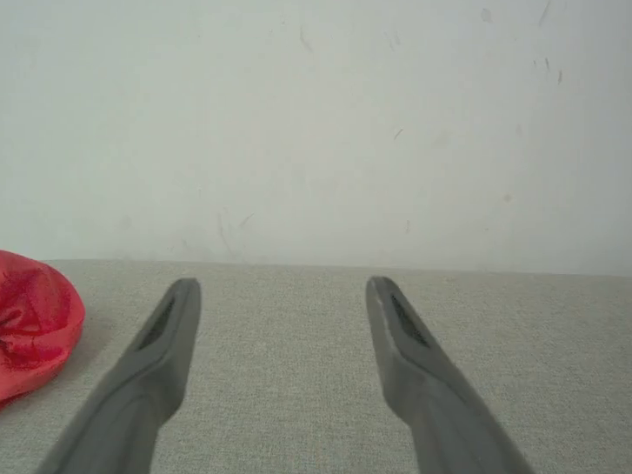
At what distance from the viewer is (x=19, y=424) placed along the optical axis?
26.3 centimetres

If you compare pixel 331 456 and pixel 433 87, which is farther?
pixel 433 87

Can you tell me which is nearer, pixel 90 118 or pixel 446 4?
pixel 446 4

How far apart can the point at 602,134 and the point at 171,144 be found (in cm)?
54.0

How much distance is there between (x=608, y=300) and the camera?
0.42 meters

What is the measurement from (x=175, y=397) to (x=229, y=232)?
21.31 inches

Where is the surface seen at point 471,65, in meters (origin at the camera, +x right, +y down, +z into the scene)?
(0.179, -0.198, 0.497)

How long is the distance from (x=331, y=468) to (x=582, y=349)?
22.9 cm

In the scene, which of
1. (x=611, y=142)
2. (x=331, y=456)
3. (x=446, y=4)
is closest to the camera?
(x=331, y=456)

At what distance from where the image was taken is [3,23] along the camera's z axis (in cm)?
48.6

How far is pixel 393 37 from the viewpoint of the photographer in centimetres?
48.6

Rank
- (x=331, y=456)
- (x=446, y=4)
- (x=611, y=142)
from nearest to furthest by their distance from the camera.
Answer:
1. (x=331, y=456)
2. (x=446, y=4)
3. (x=611, y=142)

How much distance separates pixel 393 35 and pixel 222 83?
0.21 meters

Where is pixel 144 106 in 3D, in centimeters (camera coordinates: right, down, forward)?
(-21.7, -16.4, 53.0)

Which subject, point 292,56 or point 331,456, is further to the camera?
point 292,56

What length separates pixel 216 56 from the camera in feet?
1.64

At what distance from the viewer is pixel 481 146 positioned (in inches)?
21.28

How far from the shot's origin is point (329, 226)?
0.60m

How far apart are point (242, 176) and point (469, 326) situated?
342 mm

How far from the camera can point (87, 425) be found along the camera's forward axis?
0.208ft

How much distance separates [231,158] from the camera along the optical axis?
559 millimetres

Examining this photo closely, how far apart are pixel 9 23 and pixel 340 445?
588 millimetres

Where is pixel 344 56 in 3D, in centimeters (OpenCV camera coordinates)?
(3.2, -21.0, 49.7)
